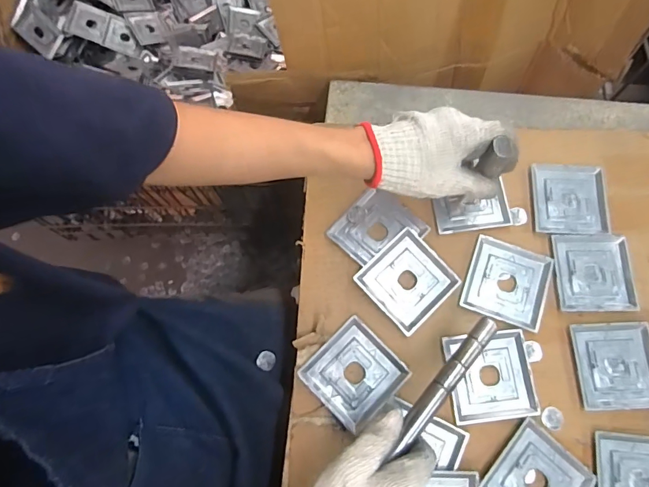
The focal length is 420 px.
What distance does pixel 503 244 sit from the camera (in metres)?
0.492

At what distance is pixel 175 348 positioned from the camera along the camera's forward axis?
47.6cm

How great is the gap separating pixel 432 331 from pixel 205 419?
0.265 m

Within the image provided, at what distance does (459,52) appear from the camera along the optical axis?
0.658 meters

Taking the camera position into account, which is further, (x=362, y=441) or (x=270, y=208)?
(x=270, y=208)

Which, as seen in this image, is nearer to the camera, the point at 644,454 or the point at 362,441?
the point at 362,441

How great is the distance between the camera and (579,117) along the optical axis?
541mm

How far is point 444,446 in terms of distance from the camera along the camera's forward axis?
17.10 inches

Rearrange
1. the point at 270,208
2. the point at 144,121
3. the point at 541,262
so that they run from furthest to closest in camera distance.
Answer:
the point at 270,208
the point at 541,262
the point at 144,121

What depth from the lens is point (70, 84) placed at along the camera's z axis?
28.3cm

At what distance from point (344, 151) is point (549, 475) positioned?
388 mm

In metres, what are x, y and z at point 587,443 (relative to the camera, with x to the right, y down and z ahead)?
(0.277, 0.210, 0.431)

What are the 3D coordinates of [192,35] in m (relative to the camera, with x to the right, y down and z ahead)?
(-0.323, -0.513, 1.063)

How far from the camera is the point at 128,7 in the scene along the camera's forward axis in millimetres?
1077

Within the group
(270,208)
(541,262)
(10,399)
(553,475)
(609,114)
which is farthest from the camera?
(270,208)

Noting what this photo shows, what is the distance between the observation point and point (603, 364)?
1.486 feet

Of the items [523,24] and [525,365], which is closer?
[525,365]

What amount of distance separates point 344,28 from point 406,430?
1.705 feet

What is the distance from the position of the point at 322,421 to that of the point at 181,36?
99.2cm

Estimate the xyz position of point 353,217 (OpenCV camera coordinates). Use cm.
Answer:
(3.6, -3.2, 51.0)

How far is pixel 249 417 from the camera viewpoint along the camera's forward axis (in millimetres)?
487

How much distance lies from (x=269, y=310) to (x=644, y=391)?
0.435 meters

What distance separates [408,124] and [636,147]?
330 mm
